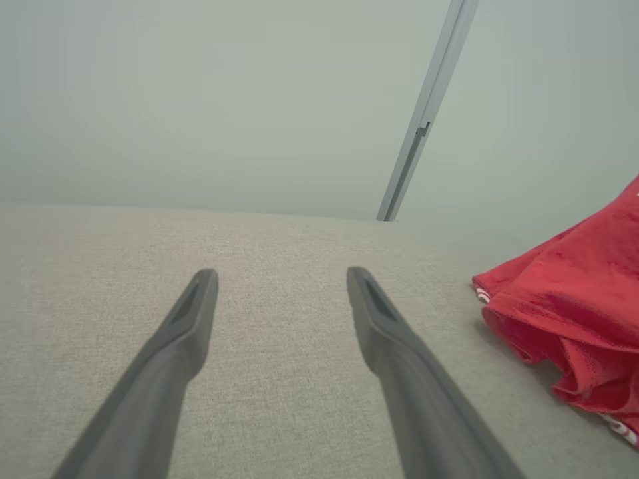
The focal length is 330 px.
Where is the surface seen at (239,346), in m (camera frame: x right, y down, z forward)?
(-0.054, 0.074, 0.217)

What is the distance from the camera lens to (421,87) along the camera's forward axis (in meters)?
0.79

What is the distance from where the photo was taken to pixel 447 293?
353 millimetres

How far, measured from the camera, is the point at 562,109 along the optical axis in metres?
0.98

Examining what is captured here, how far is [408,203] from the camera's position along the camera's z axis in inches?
36.92

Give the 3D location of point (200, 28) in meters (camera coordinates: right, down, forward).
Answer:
(-0.210, -0.373, 0.567)

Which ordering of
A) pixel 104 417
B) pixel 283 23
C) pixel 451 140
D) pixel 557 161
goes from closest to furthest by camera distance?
pixel 104 417
pixel 283 23
pixel 451 140
pixel 557 161

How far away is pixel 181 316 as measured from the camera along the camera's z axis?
0.08 meters

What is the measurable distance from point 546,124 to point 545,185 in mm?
219

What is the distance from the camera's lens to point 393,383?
0.07 meters

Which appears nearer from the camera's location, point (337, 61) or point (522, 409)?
point (522, 409)

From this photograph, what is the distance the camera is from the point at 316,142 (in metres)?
0.75

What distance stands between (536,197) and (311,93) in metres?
0.86

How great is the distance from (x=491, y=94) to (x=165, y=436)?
101.3cm

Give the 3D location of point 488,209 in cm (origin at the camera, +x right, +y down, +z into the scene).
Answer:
(52.8, -9.3, 107.3)

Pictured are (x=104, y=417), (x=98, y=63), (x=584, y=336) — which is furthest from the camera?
(x=98, y=63)

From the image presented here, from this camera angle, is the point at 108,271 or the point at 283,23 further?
the point at 283,23

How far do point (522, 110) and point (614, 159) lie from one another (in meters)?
0.54

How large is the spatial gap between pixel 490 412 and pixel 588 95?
1.14 meters

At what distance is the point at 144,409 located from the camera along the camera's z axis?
0.06 metres

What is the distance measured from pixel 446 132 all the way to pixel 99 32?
780mm

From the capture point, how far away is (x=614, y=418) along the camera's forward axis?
9.85 inches

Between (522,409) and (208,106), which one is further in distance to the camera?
(208,106)
